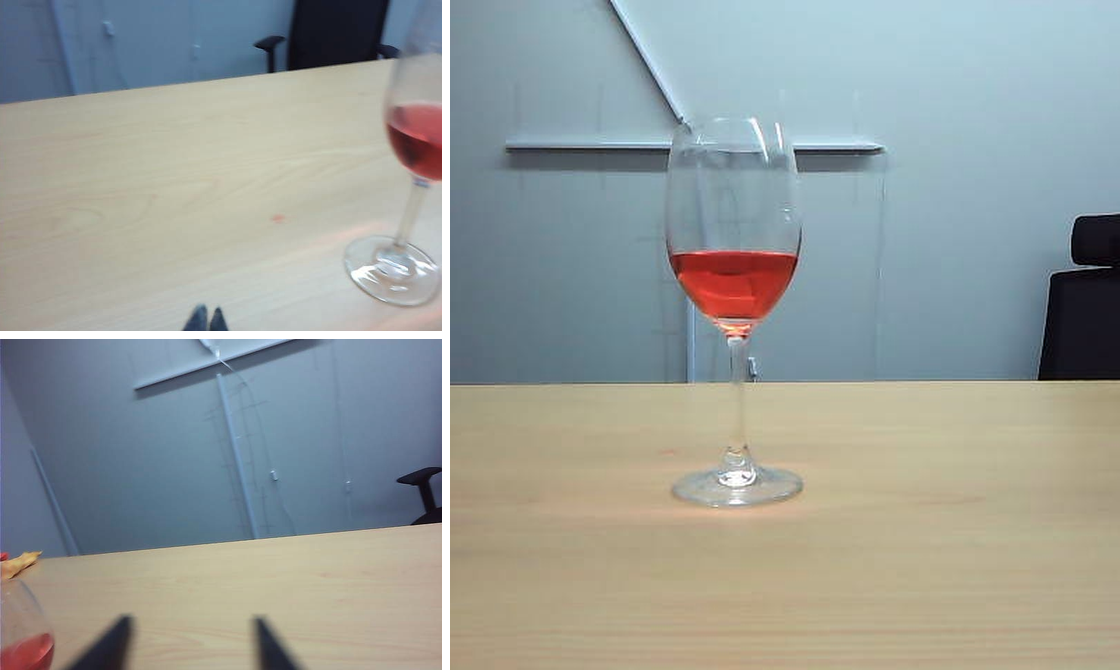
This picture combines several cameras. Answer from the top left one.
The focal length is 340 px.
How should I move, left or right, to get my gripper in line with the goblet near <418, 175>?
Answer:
right
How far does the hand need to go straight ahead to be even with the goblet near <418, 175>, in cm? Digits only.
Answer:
12.7
